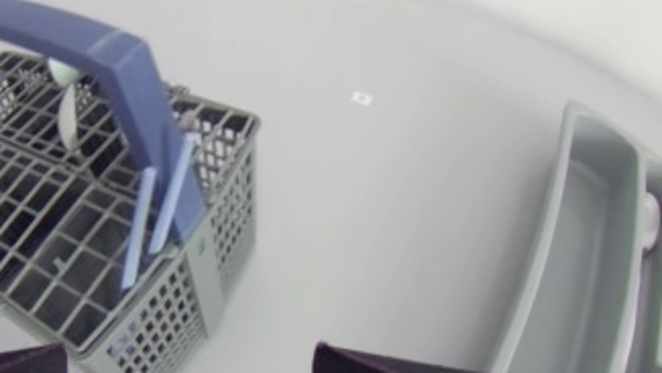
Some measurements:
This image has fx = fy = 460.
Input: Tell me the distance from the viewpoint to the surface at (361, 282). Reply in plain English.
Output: The surface at (361, 282) appears at a camera distance of 318 mm.
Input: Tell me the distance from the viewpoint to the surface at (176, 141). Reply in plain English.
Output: The surface at (176, 141) appears at a camera distance of 153 mm.
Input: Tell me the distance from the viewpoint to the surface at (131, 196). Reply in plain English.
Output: The surface at (131, 196) appears at a camera distance of 194 mm.
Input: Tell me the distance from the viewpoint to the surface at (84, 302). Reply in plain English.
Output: The surface at (84, 302) appears at a camera distance of 160 mm.
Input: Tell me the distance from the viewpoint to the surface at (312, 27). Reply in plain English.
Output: The surface at (312, 27) appears at a camera distance of 520 mm.
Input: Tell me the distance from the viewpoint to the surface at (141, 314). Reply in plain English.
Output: The surface at (141, 314) appears at a camera distance of 175 mm.
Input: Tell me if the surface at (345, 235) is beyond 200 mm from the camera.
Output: yes
